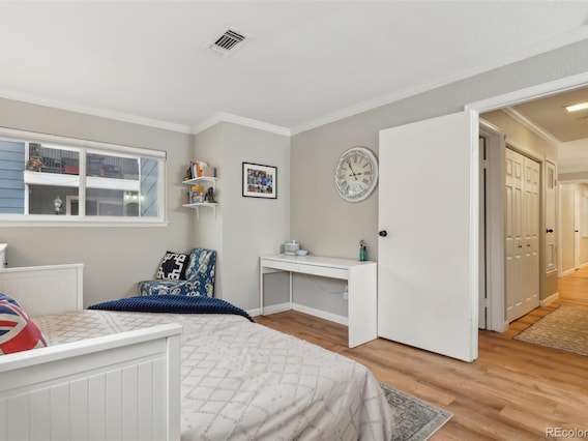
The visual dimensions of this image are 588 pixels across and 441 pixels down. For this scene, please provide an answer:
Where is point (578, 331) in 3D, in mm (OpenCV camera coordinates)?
(3002, 1179, 3568)

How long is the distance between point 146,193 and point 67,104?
1.25 m

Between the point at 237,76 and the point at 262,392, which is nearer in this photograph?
the point at 262,392

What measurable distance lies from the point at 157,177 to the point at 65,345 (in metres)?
3.64

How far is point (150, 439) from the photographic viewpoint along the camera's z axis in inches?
35.7

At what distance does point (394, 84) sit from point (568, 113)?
2.27m

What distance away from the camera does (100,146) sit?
3.65 m

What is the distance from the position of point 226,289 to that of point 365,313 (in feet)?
5.32

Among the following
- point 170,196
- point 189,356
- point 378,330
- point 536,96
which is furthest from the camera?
point 170,196

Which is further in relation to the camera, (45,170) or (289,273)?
(289,273)

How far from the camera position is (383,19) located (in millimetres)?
2124

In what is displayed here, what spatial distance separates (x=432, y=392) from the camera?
224cm

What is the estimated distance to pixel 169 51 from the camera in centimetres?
244

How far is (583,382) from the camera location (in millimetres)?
2454

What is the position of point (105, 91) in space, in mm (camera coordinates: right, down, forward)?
(-1864, -1270, 3136)

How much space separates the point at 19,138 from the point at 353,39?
3.34 m

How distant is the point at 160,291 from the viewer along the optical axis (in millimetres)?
3462

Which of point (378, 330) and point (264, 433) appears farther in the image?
point (378, 330)

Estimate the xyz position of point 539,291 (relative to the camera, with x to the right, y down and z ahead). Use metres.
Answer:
(3.31, 0.96, 4.53)

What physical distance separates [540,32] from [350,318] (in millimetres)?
2603

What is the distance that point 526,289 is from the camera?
4119 mm

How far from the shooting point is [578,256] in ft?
27.4

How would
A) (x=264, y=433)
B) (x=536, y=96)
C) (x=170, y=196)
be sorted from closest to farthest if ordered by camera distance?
(x=264, y=433), (x=536, y=96), (x=170, y=196)
